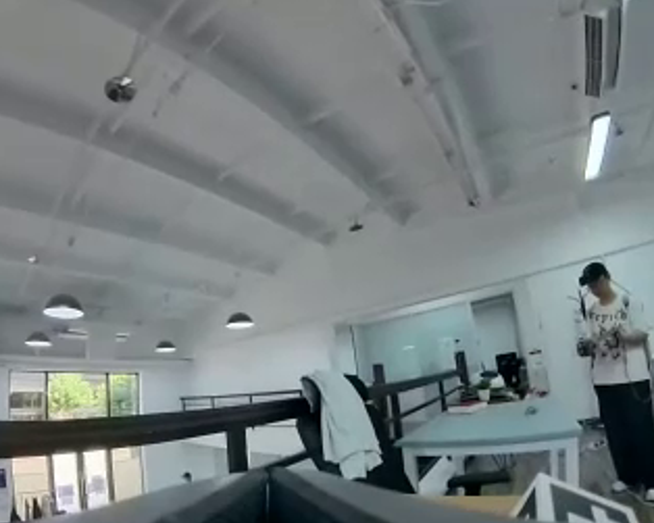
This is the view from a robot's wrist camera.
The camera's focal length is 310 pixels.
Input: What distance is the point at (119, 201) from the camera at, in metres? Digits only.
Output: 3.757
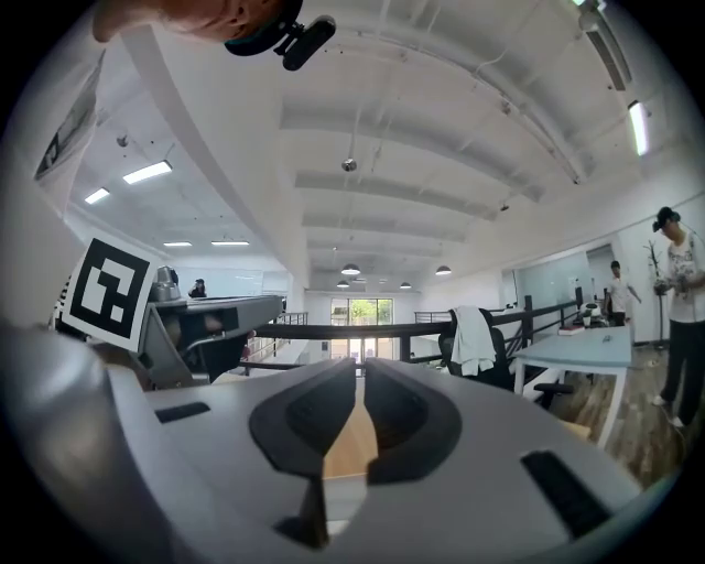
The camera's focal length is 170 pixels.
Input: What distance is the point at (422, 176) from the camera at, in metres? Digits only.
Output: 2.958
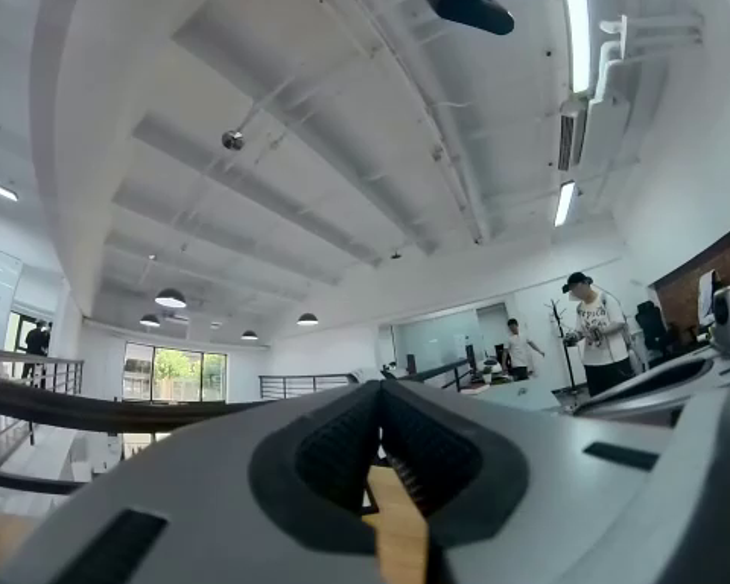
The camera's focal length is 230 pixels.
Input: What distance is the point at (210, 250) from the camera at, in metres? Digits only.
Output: 4.304
